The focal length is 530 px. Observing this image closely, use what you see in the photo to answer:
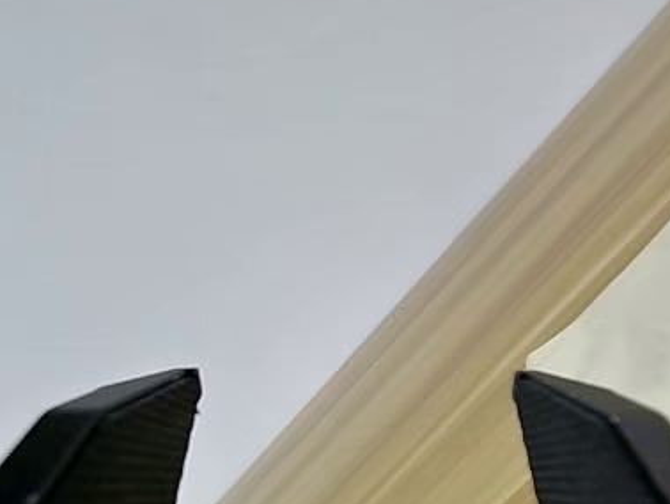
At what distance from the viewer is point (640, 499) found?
0.057m

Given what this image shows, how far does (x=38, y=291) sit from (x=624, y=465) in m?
0.665

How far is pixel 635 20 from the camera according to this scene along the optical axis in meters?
0.588

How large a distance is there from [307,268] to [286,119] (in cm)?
16.2

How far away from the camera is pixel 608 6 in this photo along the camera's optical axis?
58.5 centimetres

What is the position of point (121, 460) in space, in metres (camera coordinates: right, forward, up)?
(-0.029, 0.070, -0.028)

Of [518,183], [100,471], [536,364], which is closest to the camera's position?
[100,471]

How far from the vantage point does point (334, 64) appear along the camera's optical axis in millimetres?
587

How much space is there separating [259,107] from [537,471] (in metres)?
0.549

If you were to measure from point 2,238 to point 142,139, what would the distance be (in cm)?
19.1

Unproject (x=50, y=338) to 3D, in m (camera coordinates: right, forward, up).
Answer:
(-0.329, 0.623, -0.101)

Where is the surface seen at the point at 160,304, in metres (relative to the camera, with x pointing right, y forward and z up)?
(-0.201, 0.620, -0.061)

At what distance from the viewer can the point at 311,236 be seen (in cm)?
61.4

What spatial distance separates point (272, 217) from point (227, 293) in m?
0.102

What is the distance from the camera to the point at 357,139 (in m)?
0.600

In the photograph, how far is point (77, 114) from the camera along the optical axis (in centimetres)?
59.0

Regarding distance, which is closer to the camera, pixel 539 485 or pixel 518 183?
pixel 539 485

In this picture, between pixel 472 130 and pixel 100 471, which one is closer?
pixel 100 471

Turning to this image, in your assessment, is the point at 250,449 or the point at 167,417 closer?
the point at 167,417

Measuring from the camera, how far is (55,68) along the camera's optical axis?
0.586 m

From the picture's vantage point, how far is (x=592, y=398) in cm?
7.2

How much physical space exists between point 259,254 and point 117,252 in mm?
157

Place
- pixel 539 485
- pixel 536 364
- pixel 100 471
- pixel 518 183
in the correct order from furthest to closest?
1. pixel 518 183
2. pixel 536 364
3. pixel 539 485
4. pixel 100 471
